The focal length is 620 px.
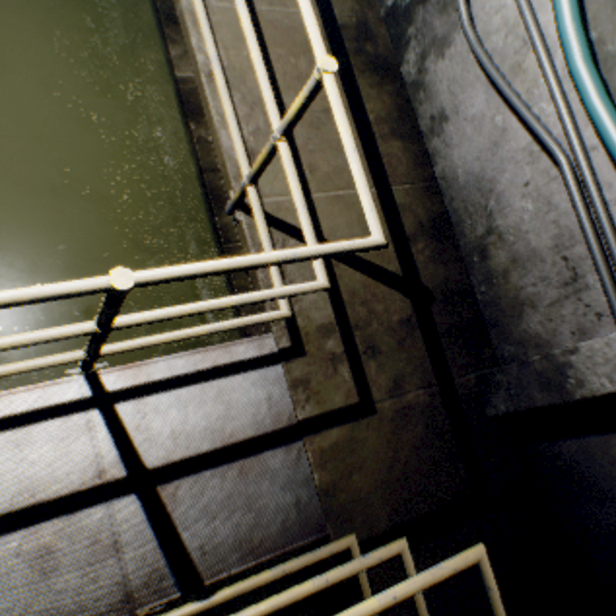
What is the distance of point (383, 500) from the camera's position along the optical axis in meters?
3.26

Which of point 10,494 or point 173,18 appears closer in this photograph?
point 10,494

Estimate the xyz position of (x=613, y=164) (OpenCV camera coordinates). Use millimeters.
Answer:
(1451, -682, 2805)

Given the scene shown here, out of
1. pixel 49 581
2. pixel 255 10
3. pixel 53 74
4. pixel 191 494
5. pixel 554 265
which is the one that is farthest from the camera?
pixel 53 74

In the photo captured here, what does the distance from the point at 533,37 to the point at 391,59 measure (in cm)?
133

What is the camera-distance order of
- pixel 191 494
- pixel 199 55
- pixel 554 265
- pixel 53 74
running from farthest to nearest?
pixel 53 74 > pixel 199 55 > pixel 554 265 > pixel 191 494

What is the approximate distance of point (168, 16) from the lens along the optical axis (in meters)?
4.40

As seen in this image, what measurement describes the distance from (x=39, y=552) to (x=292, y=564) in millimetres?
1027

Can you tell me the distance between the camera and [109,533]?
2.77 meters

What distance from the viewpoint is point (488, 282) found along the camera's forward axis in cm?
375

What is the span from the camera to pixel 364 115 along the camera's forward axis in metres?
3.92

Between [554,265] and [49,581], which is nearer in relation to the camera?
[49,581]

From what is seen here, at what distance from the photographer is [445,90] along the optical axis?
149 inches

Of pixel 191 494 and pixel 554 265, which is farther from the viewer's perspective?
pixel 554 265

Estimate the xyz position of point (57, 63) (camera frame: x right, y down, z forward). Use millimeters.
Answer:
(-1650, -1641, 4318)

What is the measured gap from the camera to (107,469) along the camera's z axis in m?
2.84

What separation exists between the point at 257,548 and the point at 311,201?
1875mm

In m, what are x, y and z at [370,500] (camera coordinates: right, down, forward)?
(0.34, 1.00, 3.23)

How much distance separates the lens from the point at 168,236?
4.27 meters

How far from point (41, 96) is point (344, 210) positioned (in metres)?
2.17

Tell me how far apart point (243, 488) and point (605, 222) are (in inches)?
83.8

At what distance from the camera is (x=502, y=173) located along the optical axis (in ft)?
11.4

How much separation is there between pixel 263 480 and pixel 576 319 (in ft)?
5.96
